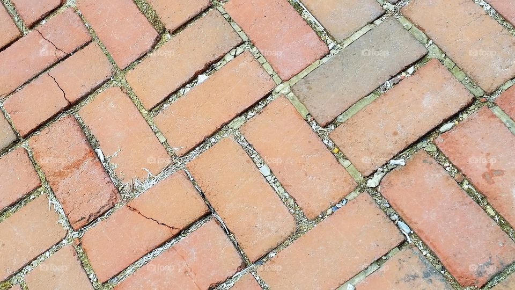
(1) What depth would a depth sensor at the camera report for the point at (380, 117)? No need to be exact.
Solution: 99 cm
(2) Could you estimate how far the red brick paver @ (214, 103) is from the camera? No need to be exact.
Solution: 103 cm
(3) Is the orange brick @ (401, 117) less than 40 cm from the camera? True or false?
Solution: false
(4) depth of the point at (96, 6)
No need to be exact.
Solution: 111 cm
(5) Camera distance of the point at (88, 148)? No need to be exact.
Solution: 104 cm
